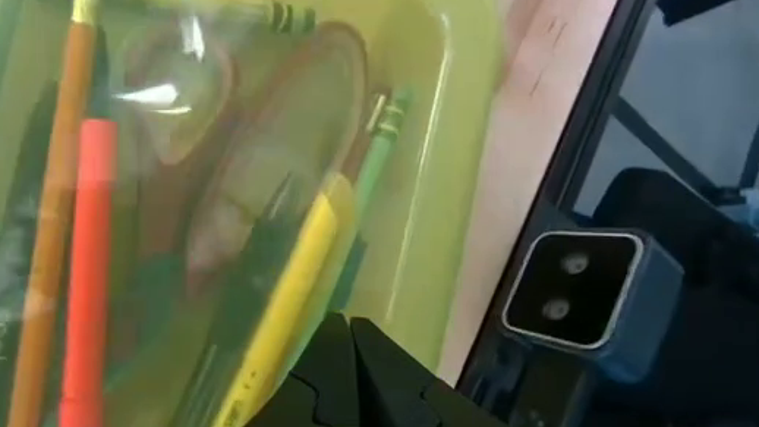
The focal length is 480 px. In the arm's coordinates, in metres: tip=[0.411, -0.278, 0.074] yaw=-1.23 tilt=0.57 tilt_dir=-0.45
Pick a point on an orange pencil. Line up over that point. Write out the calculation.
Orange pencil: at (41, 303)
Where the gripper would land: (276, 324)
Offset right in the image ~ -0.070 m
Offset up in the image ~ 0.009 m
Image right, in the arm's axes = (cos(yaw), sin(yaw)) = (cos(-1.23), sin(-1.23)) = (0.334, -0.942)
Image up, in the arm's axes = (-sin(yaw), cos(yaw)) = (0.942, 0.334)
Move = offset right * image right + offset up * image up = -0.070 * (0.334, -0.942) + 0.009 * (0.942, 0.334) = (-0.015, 0.069) m
New position = tip + move = (0.411, -0.278) + (-0.015, 0.069) = (0.396, -0.209) m
Length of the move = sqrt((-0.015)**2 + 0.069**2) = 0.071 m
Lined up before the move (within 0.02 m)? 0.071 >= 0.02, so no
